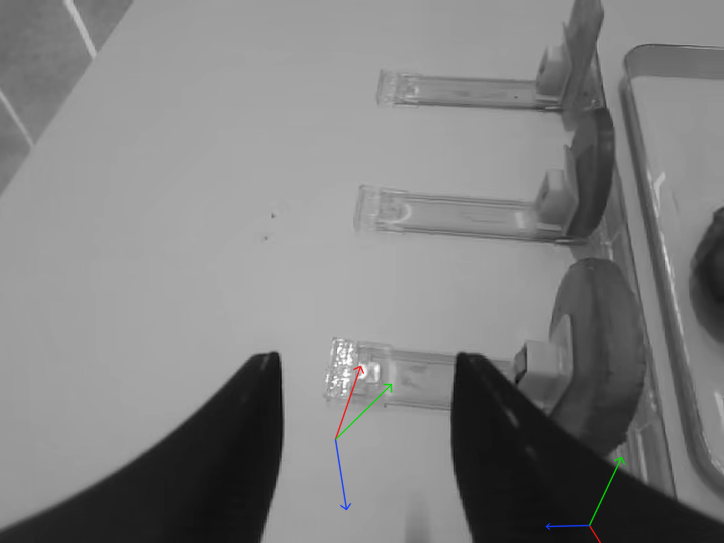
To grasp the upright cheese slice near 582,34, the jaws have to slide right.
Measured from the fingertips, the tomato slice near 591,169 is 26.7 cm away.
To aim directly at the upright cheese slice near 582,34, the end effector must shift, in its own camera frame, up.
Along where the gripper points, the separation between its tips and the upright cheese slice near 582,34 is 32.9 cm.
